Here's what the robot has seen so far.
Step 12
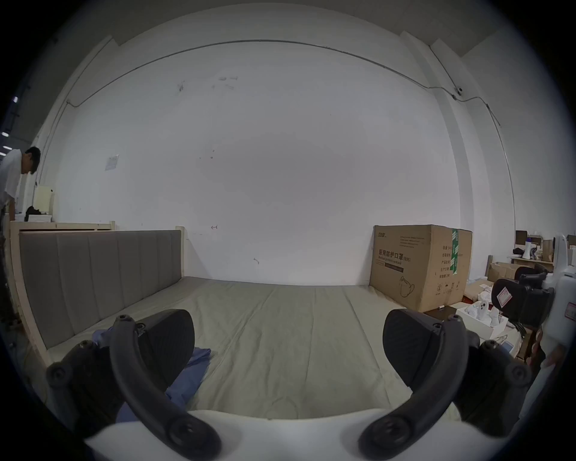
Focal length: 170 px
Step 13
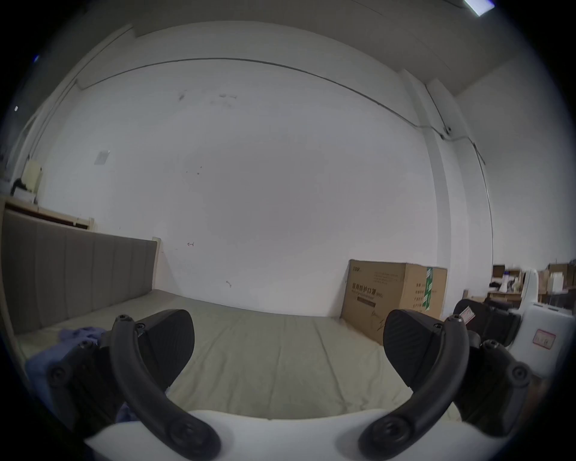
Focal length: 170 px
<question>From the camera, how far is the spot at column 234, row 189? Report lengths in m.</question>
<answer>1.230</answer>
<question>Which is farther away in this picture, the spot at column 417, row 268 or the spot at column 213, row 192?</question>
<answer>spot at column 213, row 192</answer>
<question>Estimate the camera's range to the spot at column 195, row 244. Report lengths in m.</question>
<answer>1.124</answer>
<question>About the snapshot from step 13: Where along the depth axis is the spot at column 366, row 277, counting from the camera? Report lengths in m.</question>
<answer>1.113</answer>
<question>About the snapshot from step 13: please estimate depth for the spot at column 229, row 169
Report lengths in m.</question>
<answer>1.239</answer>
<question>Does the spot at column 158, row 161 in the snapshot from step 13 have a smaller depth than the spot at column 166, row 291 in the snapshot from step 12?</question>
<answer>no</answer>
